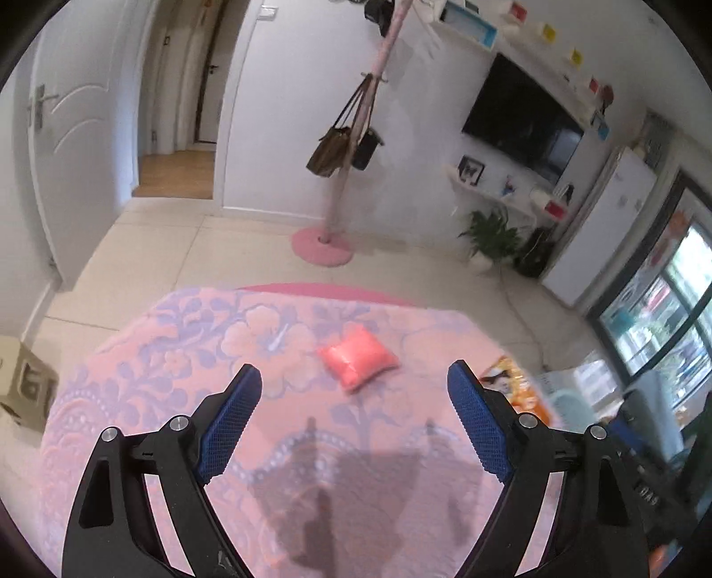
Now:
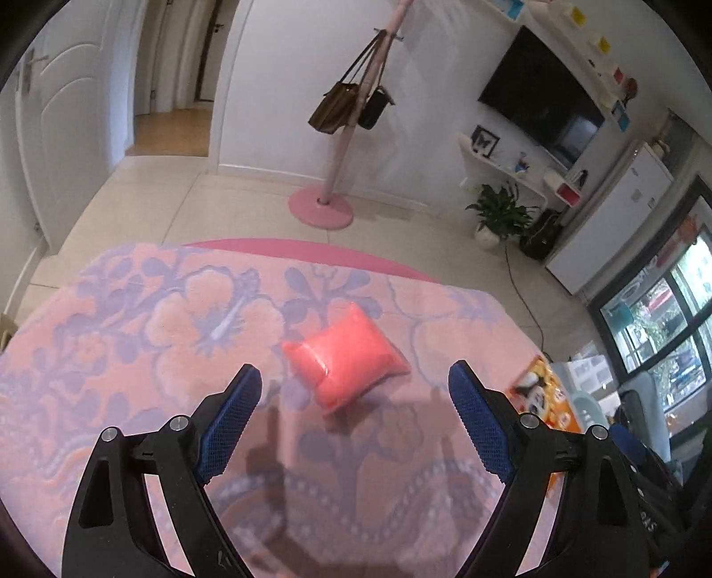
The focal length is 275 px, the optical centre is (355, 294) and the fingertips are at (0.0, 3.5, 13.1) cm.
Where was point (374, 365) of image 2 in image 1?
[377, 360]
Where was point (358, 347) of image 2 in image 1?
[365, 350]
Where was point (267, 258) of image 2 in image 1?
[299, 297]
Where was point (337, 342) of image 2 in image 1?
[351, 347]
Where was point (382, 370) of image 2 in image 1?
[381, 364]
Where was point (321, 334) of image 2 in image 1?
[340, 343]
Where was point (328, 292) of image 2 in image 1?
[342, 318]
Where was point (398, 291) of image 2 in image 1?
[391, 315]
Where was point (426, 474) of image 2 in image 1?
[416, 434]
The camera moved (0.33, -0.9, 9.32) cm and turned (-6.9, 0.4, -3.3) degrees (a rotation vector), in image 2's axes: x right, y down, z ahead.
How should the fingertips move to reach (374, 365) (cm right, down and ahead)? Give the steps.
Match in image 1: (377, 360)
Lens distortion: small
Without the rotation = (377, 360) rotated by (6.9, -0.4, 3.3) degrees = (372, 327)
Parallax in y = 327 − 365 = -38 px
Pixels from centre = 327 − 294 = 33 px
Depth = (focal length × move down − pixels from centre × move ahead) / parallax = (275 × (-0.9) − 33 × 9.32) / (-38) = (-247.5 − 307.56) / (-38) = -555.06 / (-38) = 14.6 cm
Right of the camera = (x − centre x) × depth / focal length = (374 − 355) × 14.6 / 275 = 1.0 cm
Down from the camera = (y − centre y) × depth / focal length = (365 − 294) × 14.6 / 275 = 3.8 cm
From the fingertips = (right, down, depth) − fingertips = (1.0, 3.8, 14.6) − (0.0, 3.5, 13.1) = (1.0, 0.3, 1.5) cm
If I closed now, would that point be between the fingertips? maybe
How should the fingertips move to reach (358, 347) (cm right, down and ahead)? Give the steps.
Match in image 1: (365, 350)
Lens distortion: small
Without the rotation = (365, 350) rotated by (6.9, -0.4, 3.3) degrees = (361, 317)
Parallax in y = 317 − 347 = -30 px
Pixels from centre = 317 − 294 = 23 px
Depth = (focal length × move down − pixels from centre × move ahead) / parallax = (275 × (-0.9) − 23 × 9.32) / (-30) = (-247.5 − 214.36) / (-30) = -461.86 / (-30) = 15.4 cm
Right of the camera = (x − centre x) × depth / focal length = (358 − 355) × 15.4 / 275 = 0.2 cm
Down from the camera = (y − centre y) × depth / focal length = (347 − 294) × 15.4 / 275 = 3.0 cm
From the fingertips = (right, down, depth) − fingertips = (0.2, 3.0, 15.4) − (0.0, 3.5, 13.1) = (0.2, -0.5, 2.3) cm
If I closed now, would that point be between the fingertips? no
